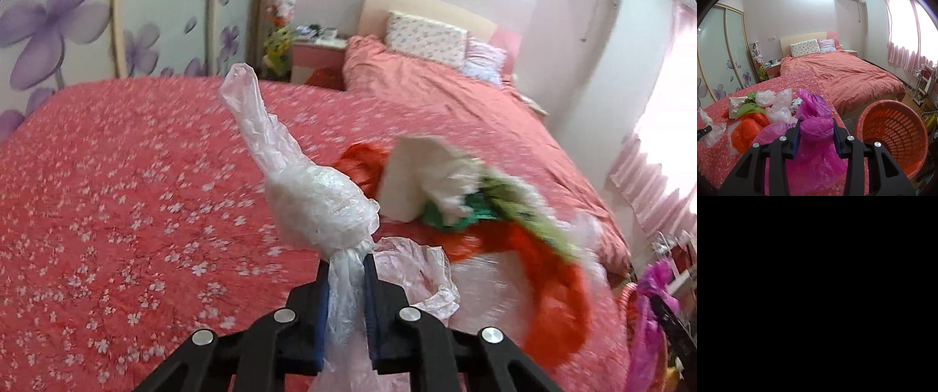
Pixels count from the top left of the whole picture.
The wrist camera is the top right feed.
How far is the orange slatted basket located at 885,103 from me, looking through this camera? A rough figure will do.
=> Looks like 25 centimetres.
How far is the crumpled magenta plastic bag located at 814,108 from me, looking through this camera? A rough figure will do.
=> Looks like 12 centimetres.
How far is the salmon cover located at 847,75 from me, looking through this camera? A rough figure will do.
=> Looks like 96 centimetres.
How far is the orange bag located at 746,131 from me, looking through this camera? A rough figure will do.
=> Looks like 14 centimetres.
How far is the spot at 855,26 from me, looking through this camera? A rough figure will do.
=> Looks like 199 centimetres.
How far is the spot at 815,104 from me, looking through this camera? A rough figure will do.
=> Looks like 12 centimetres.
